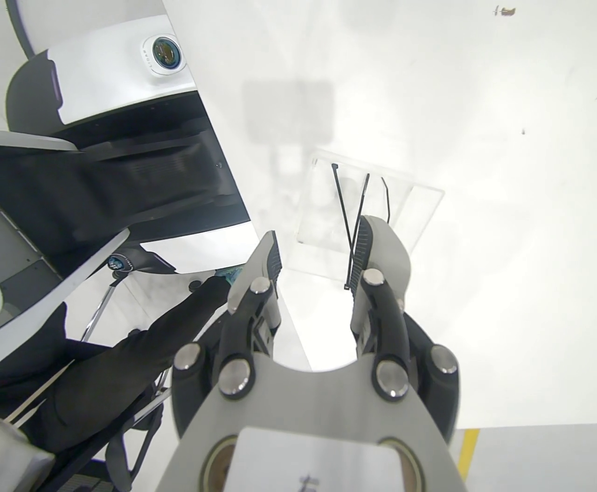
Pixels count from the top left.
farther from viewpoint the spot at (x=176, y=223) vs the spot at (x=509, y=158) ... the spot at (x=176, y=223)
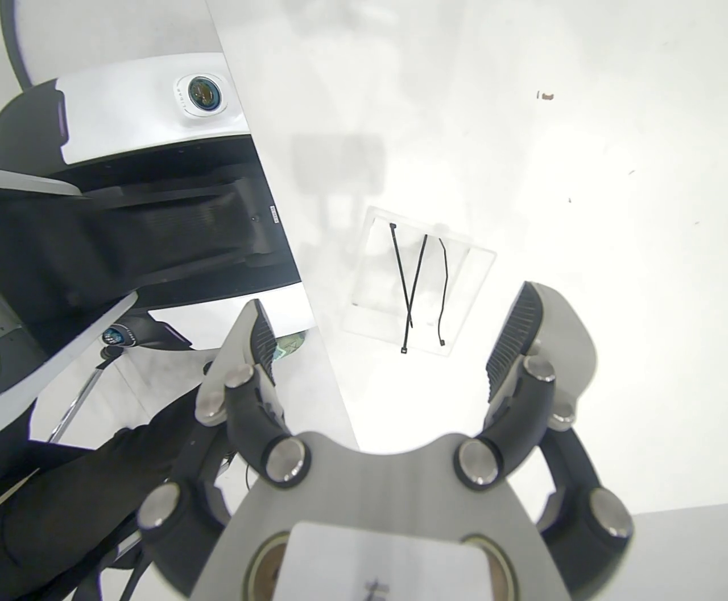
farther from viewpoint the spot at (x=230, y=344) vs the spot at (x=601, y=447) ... the spot at (x=601, y=447)
